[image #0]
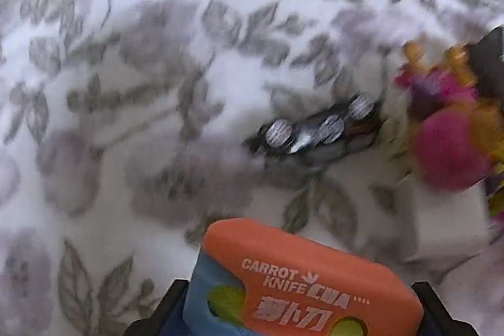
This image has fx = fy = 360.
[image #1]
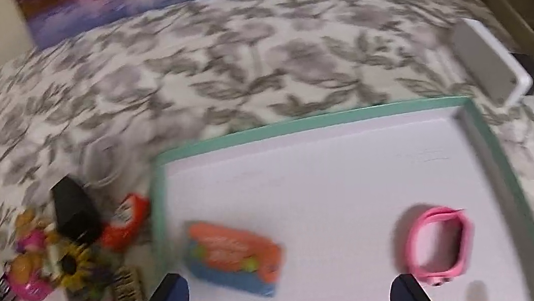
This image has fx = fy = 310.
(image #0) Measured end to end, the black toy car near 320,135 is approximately 0.066 m.
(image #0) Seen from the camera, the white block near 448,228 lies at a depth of 0.163 m.
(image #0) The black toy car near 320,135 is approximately 0.025 m in width.
